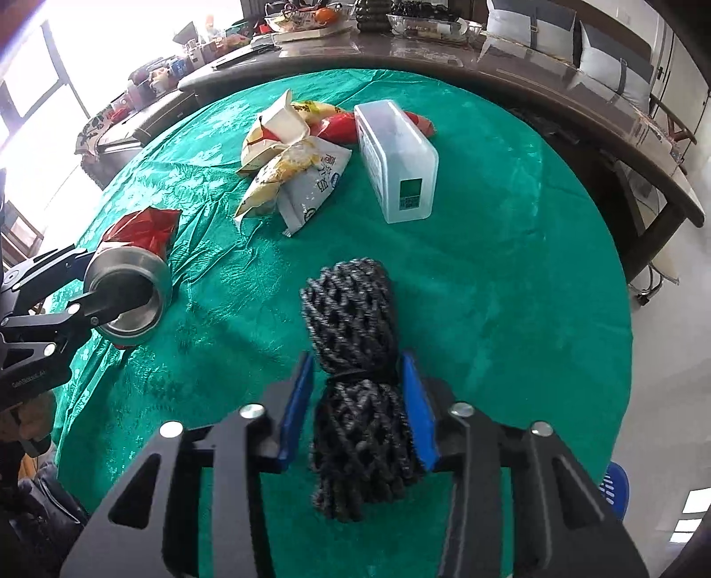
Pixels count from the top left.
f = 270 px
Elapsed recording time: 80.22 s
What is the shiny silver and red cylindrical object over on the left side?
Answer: It looks like a crushed drink can.
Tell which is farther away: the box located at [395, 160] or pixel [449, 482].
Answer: box located at [395, 160]
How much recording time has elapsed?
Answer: 80.22 s
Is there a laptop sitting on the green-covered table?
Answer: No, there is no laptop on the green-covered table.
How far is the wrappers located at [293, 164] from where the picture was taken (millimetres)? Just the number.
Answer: 159
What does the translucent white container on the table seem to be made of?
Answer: Plastic
